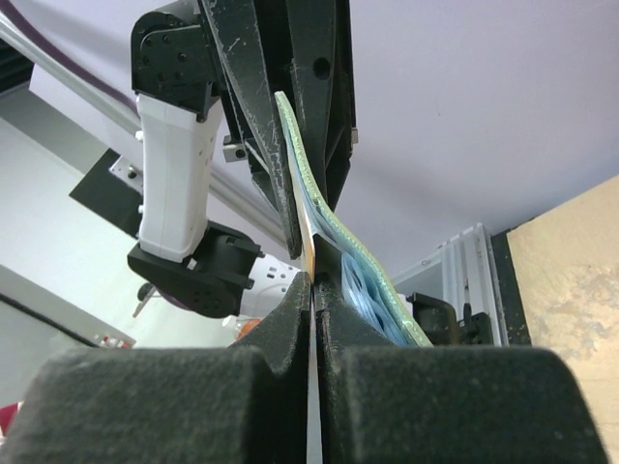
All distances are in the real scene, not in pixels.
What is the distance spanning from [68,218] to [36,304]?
58.2 cm

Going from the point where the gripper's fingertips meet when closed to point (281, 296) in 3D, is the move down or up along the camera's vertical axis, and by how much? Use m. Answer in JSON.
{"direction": "down", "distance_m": 0.051}

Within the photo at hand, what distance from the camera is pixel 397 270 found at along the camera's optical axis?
0.81 meters

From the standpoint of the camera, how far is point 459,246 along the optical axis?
0.70 metres

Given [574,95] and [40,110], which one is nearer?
[574,95]

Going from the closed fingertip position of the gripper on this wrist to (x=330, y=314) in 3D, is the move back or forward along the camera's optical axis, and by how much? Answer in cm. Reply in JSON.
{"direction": "back", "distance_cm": 5.2}

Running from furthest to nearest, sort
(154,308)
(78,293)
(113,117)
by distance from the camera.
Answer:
(154,308) > (78,293) > (113,117)

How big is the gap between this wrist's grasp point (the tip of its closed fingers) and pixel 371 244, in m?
0.64

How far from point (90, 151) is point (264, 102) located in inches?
123.67

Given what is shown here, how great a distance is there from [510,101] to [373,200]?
0.27 metres

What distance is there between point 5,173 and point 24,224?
0.39 m

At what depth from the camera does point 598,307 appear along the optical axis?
1.440 feet

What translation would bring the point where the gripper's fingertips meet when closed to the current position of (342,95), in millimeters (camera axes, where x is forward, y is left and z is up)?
(44, -15, 88)

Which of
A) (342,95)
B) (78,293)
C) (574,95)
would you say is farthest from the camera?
(78,293)

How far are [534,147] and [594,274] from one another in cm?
20.7

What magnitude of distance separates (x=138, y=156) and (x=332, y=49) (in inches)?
37.69

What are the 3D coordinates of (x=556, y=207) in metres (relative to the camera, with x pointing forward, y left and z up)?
(0.582, -0.373, 0.046)

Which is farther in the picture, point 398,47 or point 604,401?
point 398,47

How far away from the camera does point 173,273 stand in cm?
39.9

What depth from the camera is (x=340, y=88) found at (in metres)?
0.19

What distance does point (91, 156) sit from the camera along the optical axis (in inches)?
109.08

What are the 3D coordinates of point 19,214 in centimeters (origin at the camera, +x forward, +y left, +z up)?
(241.5, 190.8, 14.8)

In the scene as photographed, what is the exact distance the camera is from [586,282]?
0.47 m

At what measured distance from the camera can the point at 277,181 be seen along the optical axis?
6.48 inches

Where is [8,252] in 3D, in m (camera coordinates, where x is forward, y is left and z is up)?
(2.311, 1.897, -0.097)

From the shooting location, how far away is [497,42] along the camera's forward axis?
48.9 cm

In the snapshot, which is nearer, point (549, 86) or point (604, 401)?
point (604, 401)
